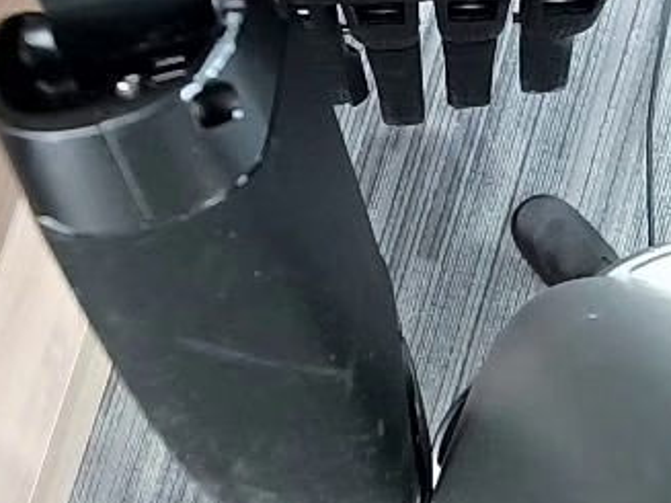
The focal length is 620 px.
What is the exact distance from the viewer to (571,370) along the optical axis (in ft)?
0.38

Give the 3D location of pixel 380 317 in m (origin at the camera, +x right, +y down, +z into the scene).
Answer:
(0.007, 0.009, 0.089)

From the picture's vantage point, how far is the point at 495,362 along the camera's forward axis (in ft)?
0.44

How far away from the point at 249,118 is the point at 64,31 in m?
0.02

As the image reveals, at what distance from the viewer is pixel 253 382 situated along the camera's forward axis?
0.08 metres

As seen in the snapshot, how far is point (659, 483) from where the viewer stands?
84 mm

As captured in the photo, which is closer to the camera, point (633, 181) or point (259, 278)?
point (259, 278)

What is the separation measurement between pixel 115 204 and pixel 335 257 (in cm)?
2.7

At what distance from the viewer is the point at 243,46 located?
57 mm

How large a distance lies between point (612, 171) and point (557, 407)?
51.8 centimetres

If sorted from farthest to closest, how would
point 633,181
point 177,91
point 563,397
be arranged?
point 633,181
point 563,397
point 177,91

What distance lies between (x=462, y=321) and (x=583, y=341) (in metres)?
0.48

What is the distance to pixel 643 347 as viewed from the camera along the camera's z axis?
114mm

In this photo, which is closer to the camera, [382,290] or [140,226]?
[140,226]

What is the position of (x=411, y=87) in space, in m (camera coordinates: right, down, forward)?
(0.017, -0.037, 0.137)

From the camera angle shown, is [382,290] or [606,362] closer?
[382,290]

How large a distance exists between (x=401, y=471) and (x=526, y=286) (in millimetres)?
507

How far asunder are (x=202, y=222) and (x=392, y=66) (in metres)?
0.07

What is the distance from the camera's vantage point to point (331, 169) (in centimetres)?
7.1

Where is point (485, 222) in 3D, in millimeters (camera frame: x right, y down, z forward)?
(145, -28, 588)

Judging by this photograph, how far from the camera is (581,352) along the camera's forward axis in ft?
0.40

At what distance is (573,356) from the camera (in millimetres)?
120

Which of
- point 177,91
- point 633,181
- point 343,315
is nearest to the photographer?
point 177,91
